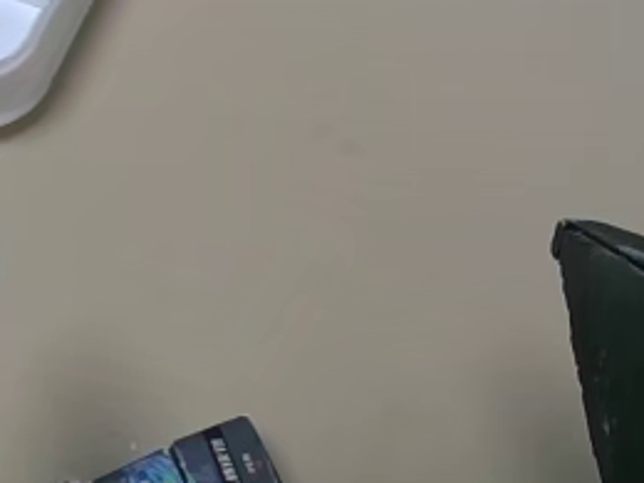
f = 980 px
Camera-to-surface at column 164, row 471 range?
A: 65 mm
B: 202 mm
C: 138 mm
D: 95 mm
C: 138 mm
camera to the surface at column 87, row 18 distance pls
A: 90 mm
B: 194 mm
B: 194 mm
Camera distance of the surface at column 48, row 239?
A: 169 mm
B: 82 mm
A: 169 mm
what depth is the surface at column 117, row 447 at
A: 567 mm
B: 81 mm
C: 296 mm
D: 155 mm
D: 155 mm
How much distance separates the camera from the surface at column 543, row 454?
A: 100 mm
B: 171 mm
B: 171 mm
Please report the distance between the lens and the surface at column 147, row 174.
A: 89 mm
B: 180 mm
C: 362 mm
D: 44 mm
B: 180 mm
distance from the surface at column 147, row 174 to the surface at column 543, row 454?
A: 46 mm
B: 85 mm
B: 85 mm
